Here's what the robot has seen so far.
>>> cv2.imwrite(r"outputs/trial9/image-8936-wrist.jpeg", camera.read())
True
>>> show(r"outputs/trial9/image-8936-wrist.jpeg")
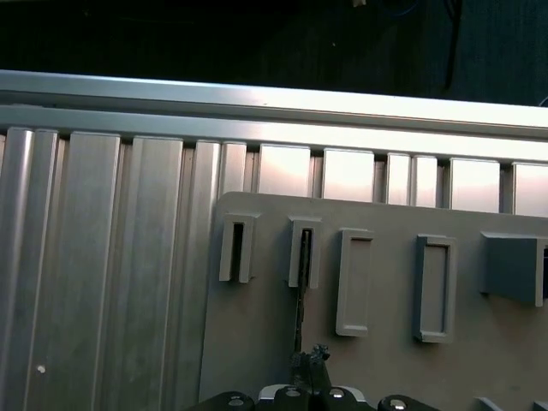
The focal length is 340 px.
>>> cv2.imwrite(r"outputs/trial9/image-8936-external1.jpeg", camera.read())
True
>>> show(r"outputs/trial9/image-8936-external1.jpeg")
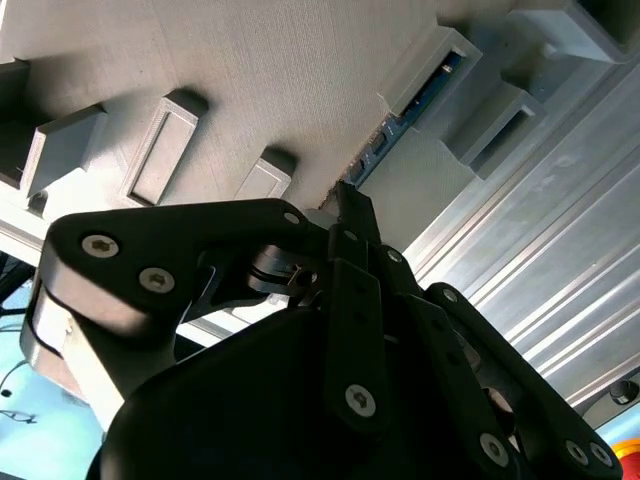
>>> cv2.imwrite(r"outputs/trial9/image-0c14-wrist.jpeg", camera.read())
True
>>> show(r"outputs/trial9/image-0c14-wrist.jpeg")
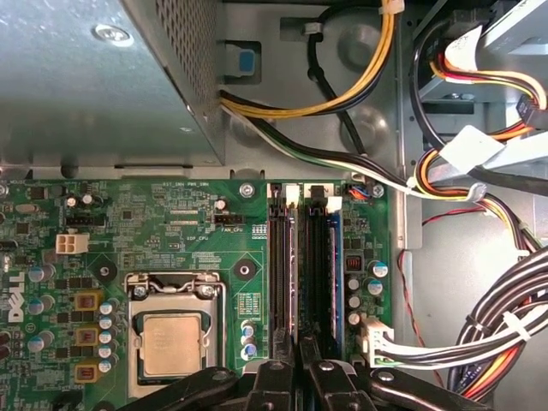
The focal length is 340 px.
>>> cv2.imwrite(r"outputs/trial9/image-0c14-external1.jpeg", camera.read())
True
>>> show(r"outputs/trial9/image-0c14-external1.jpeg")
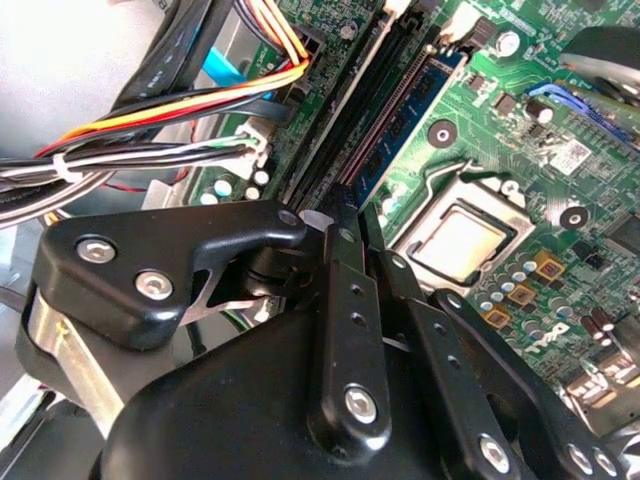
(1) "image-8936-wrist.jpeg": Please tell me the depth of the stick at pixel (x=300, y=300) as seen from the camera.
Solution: 17.5 cm
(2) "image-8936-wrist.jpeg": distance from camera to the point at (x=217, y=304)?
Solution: 19.8 cm
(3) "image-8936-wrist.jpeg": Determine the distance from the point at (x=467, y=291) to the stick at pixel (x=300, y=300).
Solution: 10.5 cm
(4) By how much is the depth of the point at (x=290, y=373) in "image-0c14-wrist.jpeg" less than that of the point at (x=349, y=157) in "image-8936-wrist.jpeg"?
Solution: 10.9 cm
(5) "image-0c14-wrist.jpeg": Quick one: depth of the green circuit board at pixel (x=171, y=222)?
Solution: 18.5 cm
